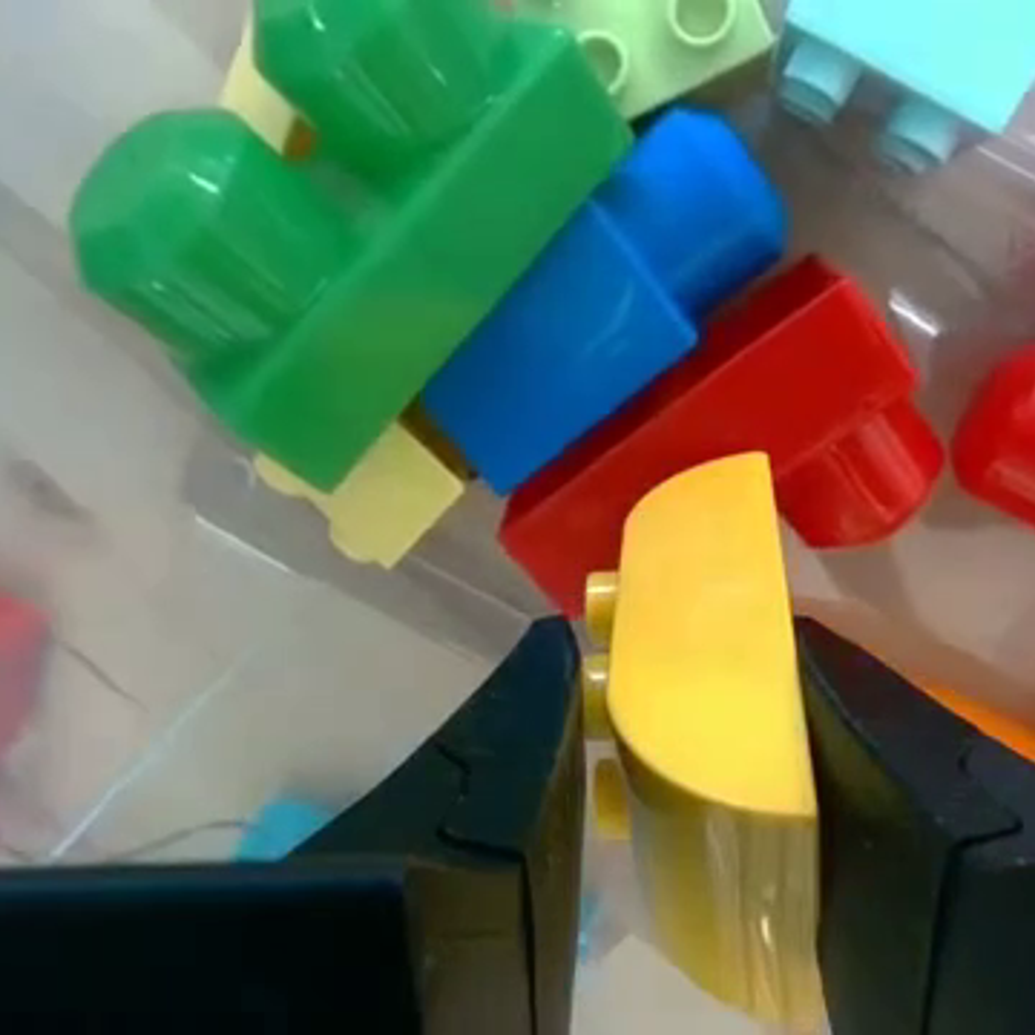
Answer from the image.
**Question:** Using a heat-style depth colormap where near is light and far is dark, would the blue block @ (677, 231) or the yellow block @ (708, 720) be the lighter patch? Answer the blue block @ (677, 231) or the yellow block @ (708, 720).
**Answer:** the yellow block

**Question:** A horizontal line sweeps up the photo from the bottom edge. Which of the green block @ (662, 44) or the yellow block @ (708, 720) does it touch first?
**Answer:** the yellow block

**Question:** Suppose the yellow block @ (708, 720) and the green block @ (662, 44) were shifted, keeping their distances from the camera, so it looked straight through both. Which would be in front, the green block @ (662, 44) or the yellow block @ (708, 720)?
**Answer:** the yellow block

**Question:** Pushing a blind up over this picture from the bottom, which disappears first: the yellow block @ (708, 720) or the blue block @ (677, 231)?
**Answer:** the yellow block

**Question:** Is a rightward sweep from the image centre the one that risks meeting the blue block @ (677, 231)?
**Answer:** yes

